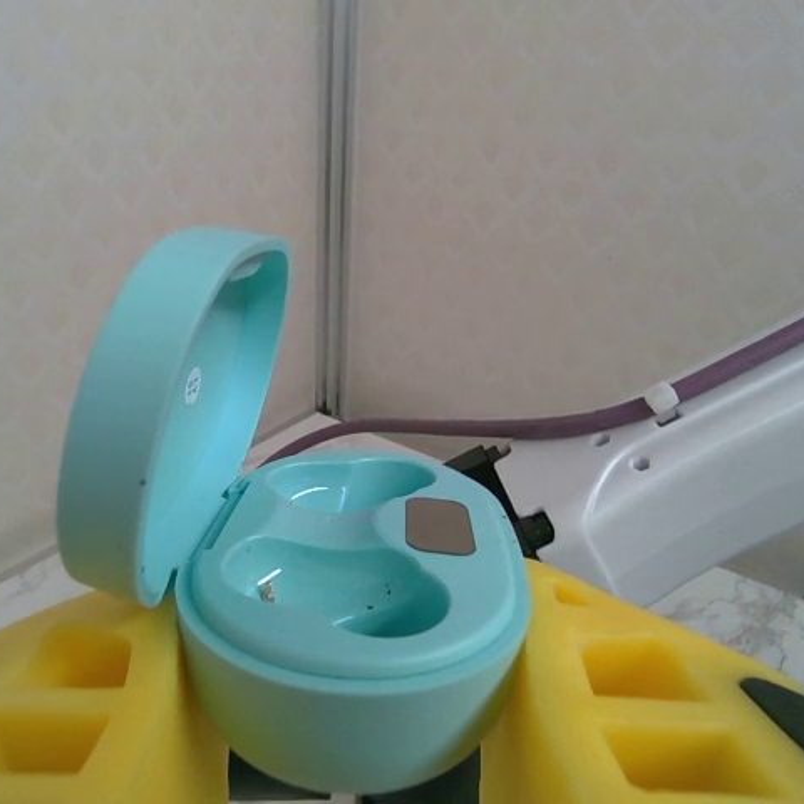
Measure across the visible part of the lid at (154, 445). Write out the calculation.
Actual span: about 3.7 cm
Endpoints: (107, 588), (226, 230)
Span in the image = sqrt((226 - 107)^2 + (588 - 230)^2) = 377 px
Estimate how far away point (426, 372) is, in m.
0.90
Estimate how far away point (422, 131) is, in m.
0.79
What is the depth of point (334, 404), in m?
1.01
